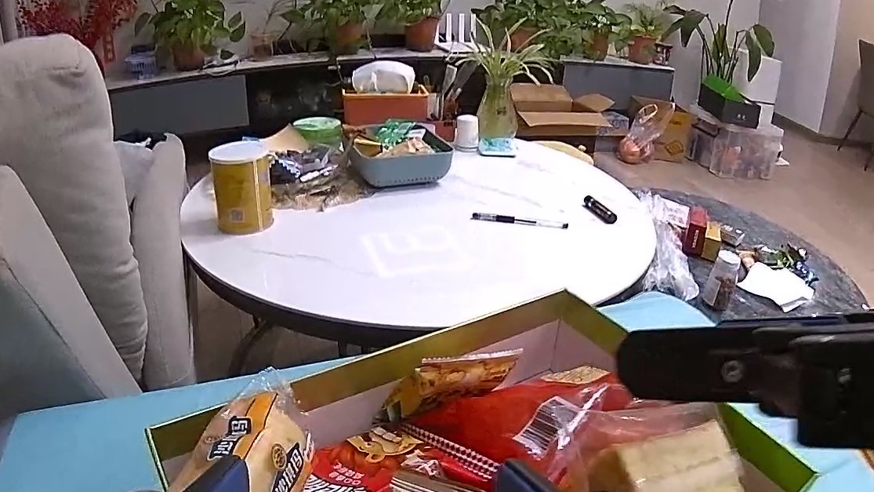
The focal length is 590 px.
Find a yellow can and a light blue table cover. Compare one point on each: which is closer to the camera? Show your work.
Yellow can: at (241, 166), depth ~ 76.1 cm
Light blue table cover: at (70, 457), depth ~ 33.8 cm
Comparison: 33.8 < 76.1
Closer to the camera: light blue table cover
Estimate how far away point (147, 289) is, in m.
0.646
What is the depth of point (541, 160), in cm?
107.7
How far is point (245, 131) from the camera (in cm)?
213.8
